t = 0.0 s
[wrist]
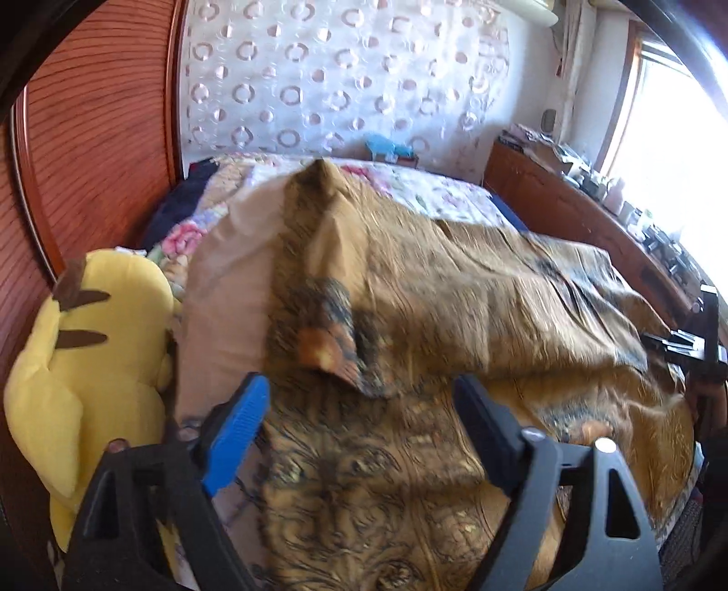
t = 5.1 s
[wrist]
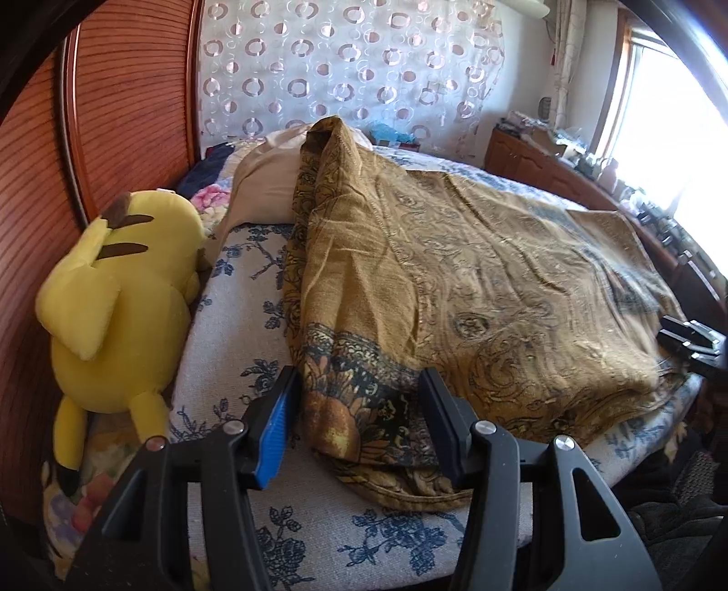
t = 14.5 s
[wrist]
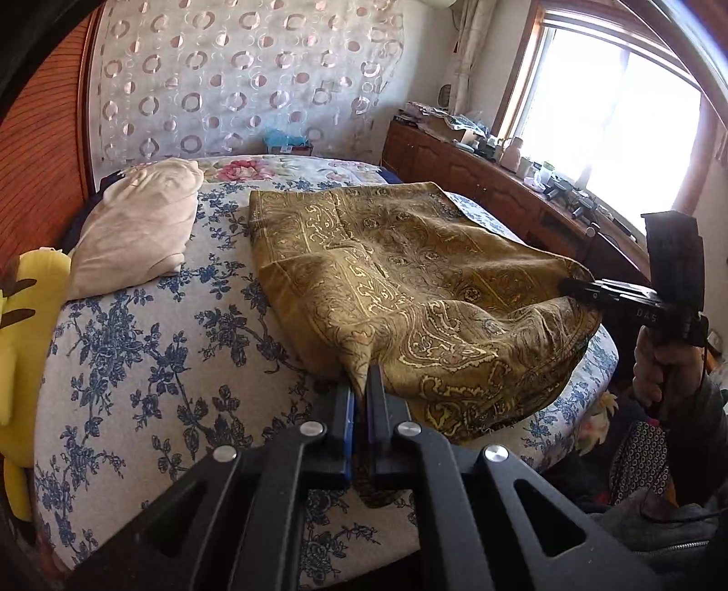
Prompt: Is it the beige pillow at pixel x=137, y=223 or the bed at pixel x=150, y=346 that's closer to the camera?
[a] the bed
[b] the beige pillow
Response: [a]

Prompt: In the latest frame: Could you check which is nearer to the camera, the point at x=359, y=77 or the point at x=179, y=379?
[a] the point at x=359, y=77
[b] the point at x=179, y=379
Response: [b]

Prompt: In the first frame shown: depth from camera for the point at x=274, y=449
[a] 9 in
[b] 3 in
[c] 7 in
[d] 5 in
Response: [d]

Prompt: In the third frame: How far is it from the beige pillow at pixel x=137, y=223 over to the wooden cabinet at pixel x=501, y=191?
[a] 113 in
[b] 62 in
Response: [b]

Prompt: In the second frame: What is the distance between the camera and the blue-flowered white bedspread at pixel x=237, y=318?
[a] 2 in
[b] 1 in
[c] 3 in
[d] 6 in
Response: [d]

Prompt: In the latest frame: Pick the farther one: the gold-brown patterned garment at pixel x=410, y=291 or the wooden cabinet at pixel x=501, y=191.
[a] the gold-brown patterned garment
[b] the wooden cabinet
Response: [b]

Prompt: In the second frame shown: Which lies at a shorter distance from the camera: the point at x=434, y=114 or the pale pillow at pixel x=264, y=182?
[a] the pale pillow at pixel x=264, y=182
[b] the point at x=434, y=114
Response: [a]

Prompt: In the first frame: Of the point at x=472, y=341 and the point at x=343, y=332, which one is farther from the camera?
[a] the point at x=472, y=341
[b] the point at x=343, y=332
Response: [a]

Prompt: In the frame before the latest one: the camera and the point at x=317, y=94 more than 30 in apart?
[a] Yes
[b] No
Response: [a]

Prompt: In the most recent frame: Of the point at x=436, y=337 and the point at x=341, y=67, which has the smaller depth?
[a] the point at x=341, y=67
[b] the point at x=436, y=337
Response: [b]

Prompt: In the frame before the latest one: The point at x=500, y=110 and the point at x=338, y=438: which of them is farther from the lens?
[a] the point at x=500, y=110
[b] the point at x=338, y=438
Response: [a]

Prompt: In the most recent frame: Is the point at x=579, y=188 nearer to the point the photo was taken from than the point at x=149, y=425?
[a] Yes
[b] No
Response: [b]

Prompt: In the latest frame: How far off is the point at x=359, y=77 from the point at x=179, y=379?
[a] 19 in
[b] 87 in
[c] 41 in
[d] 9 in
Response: [b]

